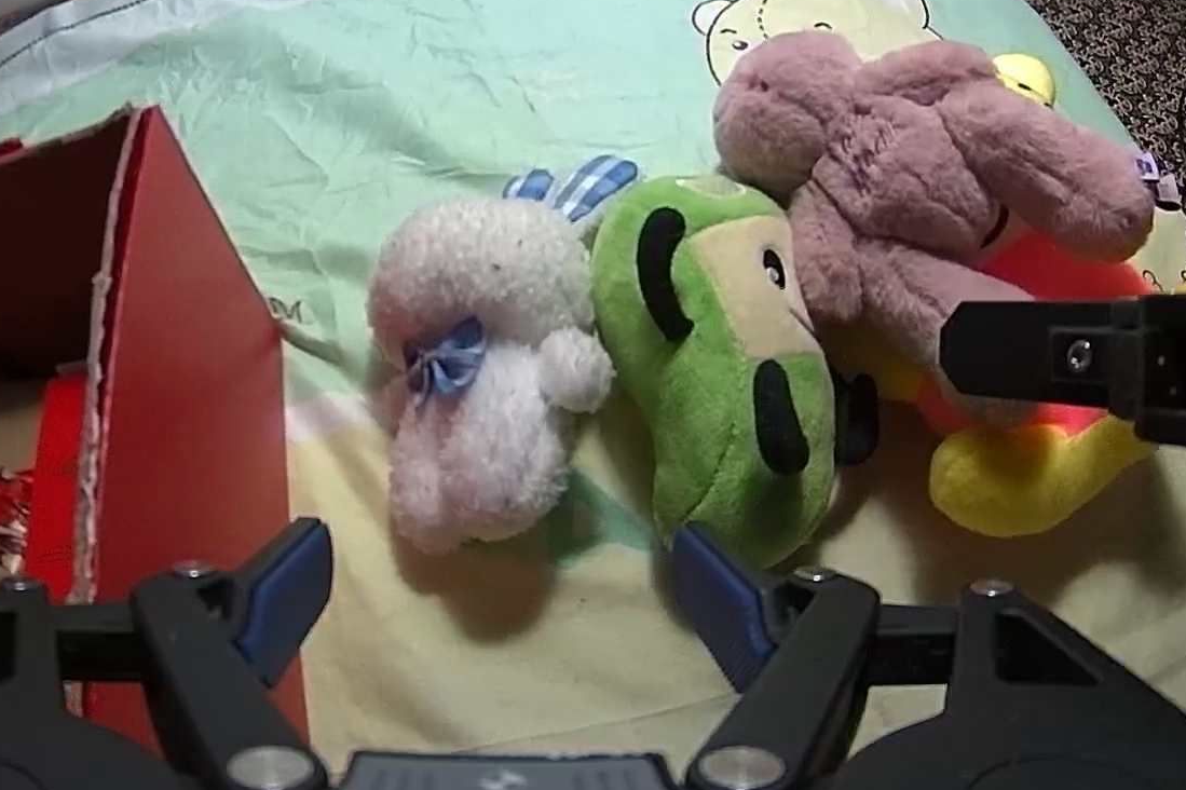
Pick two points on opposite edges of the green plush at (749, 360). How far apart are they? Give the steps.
Real span ≈ 6.0 cm
Opposite edges: (630, 396), (817, 341)
Apparent span = sqrt((817 - 630)^2 + (396 - 341)^2) = 195 px
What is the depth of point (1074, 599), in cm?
23.0
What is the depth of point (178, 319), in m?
0.218
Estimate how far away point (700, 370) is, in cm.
22.6
